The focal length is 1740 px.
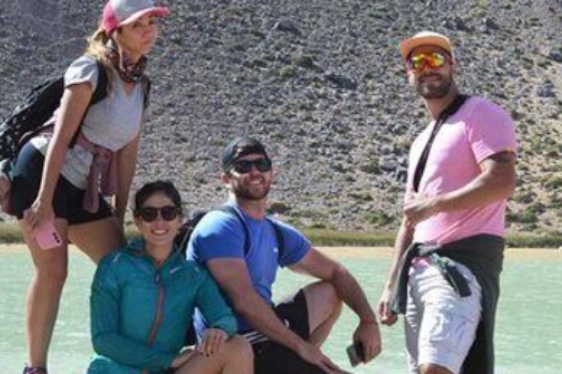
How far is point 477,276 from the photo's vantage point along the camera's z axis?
7.01 meters

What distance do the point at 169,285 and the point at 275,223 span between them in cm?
74

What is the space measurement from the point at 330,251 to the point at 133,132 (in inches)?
1151

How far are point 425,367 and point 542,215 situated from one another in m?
40.1

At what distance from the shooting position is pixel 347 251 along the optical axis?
36052 millimetres

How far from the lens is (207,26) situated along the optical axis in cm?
5590

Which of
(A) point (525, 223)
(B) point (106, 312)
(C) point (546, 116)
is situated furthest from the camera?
(C) point (546, 116)

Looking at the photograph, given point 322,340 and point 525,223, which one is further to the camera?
point 525,223

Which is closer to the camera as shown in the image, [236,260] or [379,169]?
[236,260]

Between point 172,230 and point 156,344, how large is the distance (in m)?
0.45

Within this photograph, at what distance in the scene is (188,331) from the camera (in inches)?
271

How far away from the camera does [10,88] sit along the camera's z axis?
50006mm

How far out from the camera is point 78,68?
677cm

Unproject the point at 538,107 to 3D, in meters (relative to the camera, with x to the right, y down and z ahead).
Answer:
(8.18, -2.53, 55.23)

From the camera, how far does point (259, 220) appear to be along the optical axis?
715 cm

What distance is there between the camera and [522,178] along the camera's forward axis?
4996cm

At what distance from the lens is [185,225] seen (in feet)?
23.6

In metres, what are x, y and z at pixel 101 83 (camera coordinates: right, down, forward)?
(-0.70, -0.40, 6.85)

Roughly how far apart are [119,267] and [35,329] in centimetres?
58

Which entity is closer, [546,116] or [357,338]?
[357,338]

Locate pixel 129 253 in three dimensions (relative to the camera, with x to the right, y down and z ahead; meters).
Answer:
(-0.58, 0.25, 6.71)

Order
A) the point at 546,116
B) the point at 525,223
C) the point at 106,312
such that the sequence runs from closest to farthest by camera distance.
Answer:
1. the point at 106,312
2. the point at 525,223
3. the point at 546,116

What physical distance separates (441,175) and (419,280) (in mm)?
439
